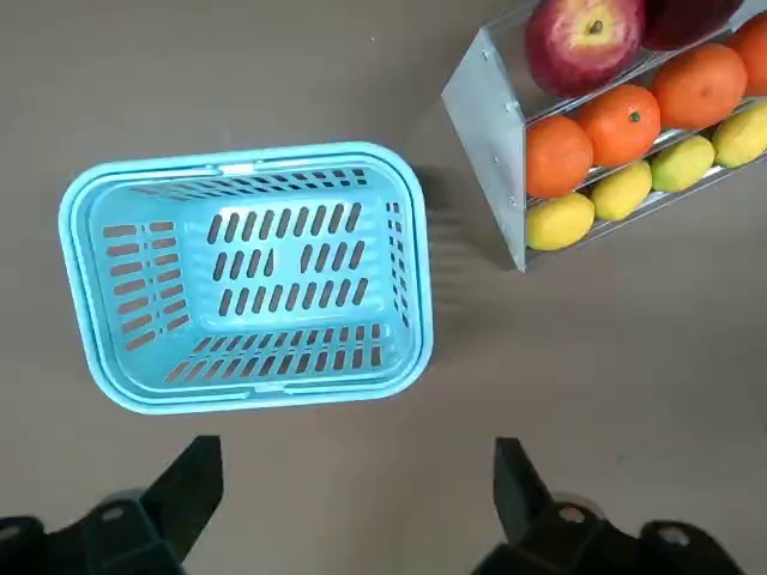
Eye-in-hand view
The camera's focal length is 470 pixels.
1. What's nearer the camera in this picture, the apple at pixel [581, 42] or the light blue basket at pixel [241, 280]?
apple
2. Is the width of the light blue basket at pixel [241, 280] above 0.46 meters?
no
